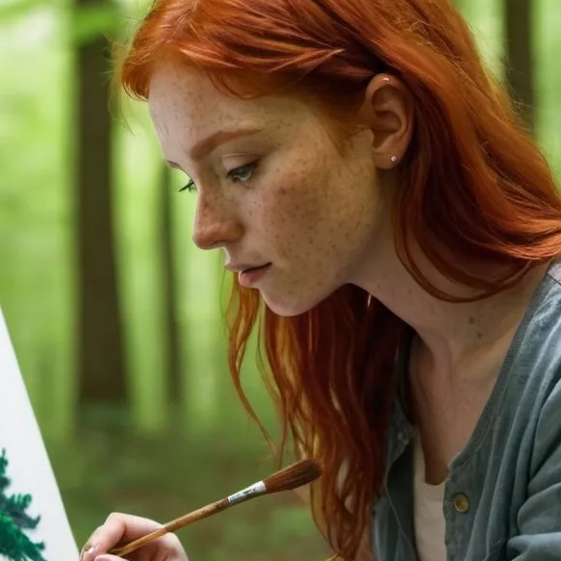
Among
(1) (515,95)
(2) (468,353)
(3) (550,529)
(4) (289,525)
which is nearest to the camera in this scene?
(3) (550,529)

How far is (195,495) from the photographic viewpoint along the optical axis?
5389mm

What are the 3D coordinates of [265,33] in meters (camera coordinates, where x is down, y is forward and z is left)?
(-0.26, 1.23, 0.02)

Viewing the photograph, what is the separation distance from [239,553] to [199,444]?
1689 mm

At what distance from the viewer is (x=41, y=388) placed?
1099 centimetres

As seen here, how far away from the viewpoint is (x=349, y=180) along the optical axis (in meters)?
1.29

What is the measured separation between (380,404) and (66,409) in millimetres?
9027

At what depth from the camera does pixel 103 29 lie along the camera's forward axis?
519cm

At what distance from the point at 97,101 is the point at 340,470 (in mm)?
4312

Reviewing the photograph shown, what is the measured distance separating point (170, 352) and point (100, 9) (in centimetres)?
383

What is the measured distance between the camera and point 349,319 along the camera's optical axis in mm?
1604

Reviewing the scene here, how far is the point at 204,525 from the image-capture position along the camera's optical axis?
5058 mm

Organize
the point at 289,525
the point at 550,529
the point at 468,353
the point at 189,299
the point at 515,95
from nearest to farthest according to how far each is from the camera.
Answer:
the point at 550,529 < the point at 468,353 < the point at 515,95 < the point at 289,525 < the point at 189,299

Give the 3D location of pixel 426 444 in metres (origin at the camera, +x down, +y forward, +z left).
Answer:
(0.22, 1.54, -0.19)

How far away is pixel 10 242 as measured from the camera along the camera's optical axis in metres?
12.1

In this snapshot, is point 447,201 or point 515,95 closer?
point 447,201

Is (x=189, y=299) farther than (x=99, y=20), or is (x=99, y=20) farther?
(x=189, y=299)

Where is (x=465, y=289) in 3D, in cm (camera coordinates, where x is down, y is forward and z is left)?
(1, 137, -22)

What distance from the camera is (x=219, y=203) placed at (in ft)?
4.24

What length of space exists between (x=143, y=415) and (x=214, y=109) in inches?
313

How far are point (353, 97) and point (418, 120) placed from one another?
0.25 ft

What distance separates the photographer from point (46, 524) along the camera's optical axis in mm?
1545

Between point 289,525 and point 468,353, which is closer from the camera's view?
point 468,353
